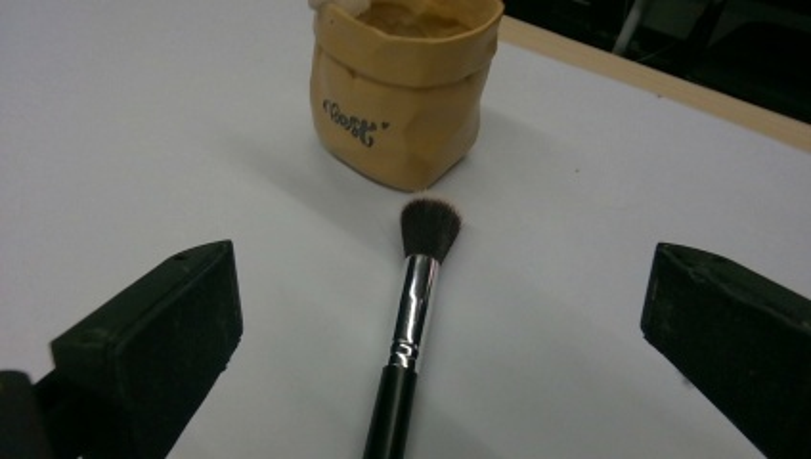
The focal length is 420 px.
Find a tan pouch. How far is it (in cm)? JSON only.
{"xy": [404, 56], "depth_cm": 14.9}
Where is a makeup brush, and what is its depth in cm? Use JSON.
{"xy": [429, 218], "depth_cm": 17.0}
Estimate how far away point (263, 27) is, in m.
0.31
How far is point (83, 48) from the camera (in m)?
0.27
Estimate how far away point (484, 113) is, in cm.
25.1
